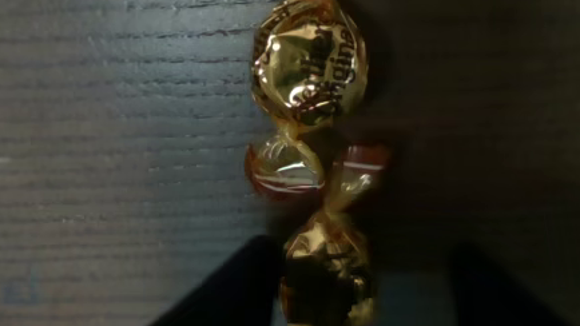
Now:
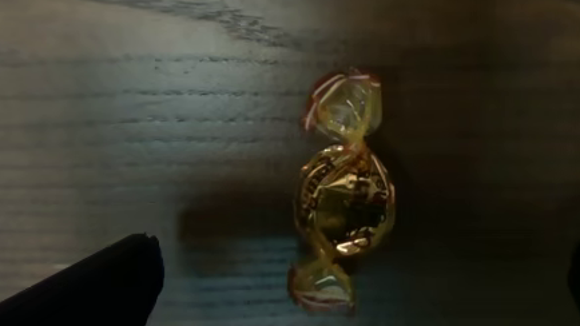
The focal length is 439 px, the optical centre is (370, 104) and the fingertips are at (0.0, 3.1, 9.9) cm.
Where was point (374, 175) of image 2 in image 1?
[338, 24]
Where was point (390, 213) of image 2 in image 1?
[361, 71]
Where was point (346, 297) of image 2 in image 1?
[314, 181]
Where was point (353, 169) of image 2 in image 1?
[313, 17]
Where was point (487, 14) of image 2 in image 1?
out of view
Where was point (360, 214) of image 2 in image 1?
[322, 68]
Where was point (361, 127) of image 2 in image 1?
out of view
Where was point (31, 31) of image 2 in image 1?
out of view
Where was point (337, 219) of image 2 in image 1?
[293, 74]
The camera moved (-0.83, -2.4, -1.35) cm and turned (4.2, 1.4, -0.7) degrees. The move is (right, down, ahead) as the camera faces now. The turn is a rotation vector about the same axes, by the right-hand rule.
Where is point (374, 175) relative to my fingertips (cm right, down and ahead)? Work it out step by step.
Same point in image 1: (338, 24)
Lens distortion: small
Without the rotation = (338, 24) rotated by (-4.2, -1.4, 0.7) degrees = (328, 56)
Parallax in y = 56 - 175 = -119 px
Pixels from centre = 56 - 104 = -48 px
Depth = (focal length × move down - pixels from centre × move ahead) / parallax = (439 × (-2.4) - (-48) × (-1.35)) / (-119) = (-1053.6 - 64.8) / (-119) = -1118.4 / (-119) = 9.4 cm
Right of the camera = (x - centre x) × depth / focal length = (374 - 370) × 9.4 / 439 = 0.1 cm
Down from the camera = (y - centre y) × depth / focal length = (175 - 104) × 9.4 / 439 = 1.5 cm
Offset = (right, down, depth) - fingertips = (0.1, 1.5, 9.4) - (0.0, 3.1, 9.9) = (0.1, -1.6, -0.5) cm
Would the fingertips close on that exact spot? maybe
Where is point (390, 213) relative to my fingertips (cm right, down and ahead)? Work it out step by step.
Same point in image 1: (361, 71)
Lens distortion: small
Without the rotation = (361, 71) rotated by (-4.2, -1.4, 0.7) degrees = (351, 103)
Parallax in y = 103 - 213 = -110 px
Pixels from centre = 103 - 104 = -1 px
Depth = (focal length × move down - pixels from centre × move ahead) / parallax = (439 × (-2.4) - (-1) × (-1.35)) / (-110) = (-1053.6 - 1.35) / (-110) = -1054.95 / (-110) = 9.6 cm
Right of the camera = (x - centre x) × depth / focal length = (390 - 370) × 9.6 / 439 = 0.4 cm
Down from the camera = (y - centre y) × depth / focal length = (213 - 104) × 9.6 / 439 = 2.4 cm
Offset = (right, down, depth) - fingertips = (0.4, 2.4, 9.6) - (0.0, 3.1, 9.9) = (0.4, -0.7, -0.3) cm
Would the fingertips close on that exact spot? yes
